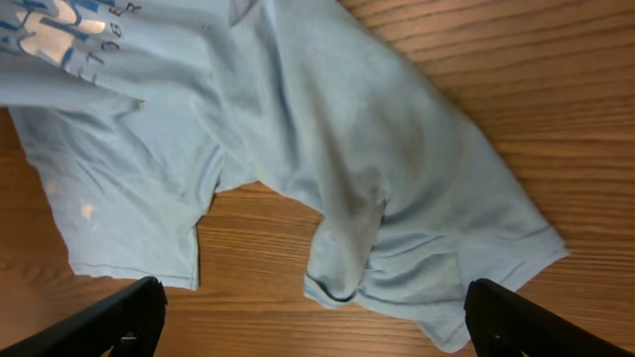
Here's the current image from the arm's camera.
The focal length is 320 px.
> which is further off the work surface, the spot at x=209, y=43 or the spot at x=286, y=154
spot at x=286, y=154
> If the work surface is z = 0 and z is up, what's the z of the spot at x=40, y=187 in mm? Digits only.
0
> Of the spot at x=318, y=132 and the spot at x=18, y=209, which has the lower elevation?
spot at x=18, y=209
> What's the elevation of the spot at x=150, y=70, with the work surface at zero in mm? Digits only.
16
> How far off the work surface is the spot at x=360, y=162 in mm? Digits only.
18
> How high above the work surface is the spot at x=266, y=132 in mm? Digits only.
41
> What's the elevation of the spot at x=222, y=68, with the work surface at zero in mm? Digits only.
20
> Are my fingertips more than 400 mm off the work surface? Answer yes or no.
No
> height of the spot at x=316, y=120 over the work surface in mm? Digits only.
33
